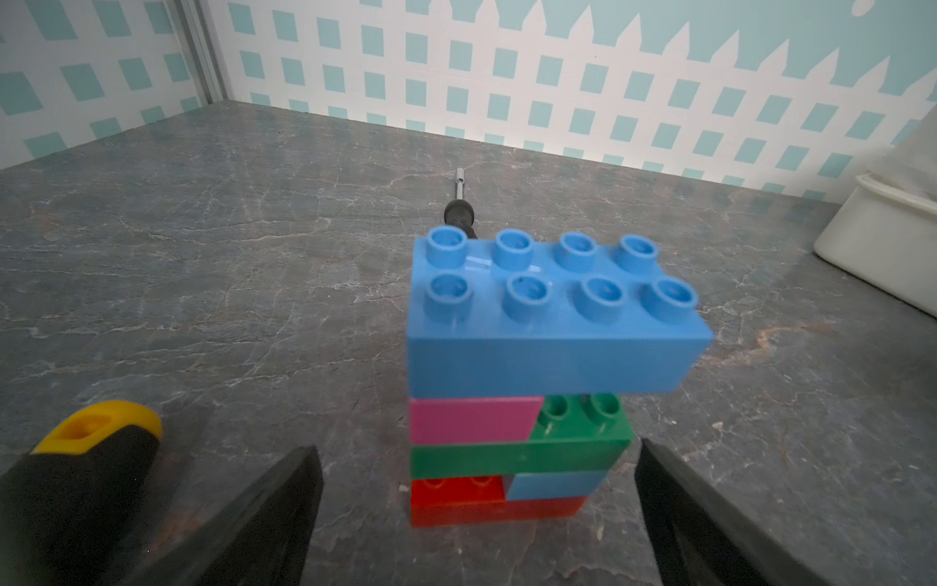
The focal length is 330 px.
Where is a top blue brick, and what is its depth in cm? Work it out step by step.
Pixel: (532, 318)
Edges: (409, 312), (695, 307)
Apparent span = sqrt((695 - 409)**2 + (312 - 307)**2) = 286 px
Real span ~ 5.8 cm
Distance = focal length * real span / apparent span = 330 * 5.8 / 286 = 6.7 cm
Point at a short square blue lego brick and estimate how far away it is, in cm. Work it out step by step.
Pixel: (544, 485)
Edges: (503, 487), (600, 483)
Apparent span = sqrt((600 - 503)**2 + (487 - 483)**2) = 97 px
Real span ~ 3.3 cm
Distance = focal length * real span / apparent span = 330 * 3.3 / 97 = 11.2 cm
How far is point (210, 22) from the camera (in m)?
0.434
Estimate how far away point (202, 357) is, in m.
0.159
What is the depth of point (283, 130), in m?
0.400
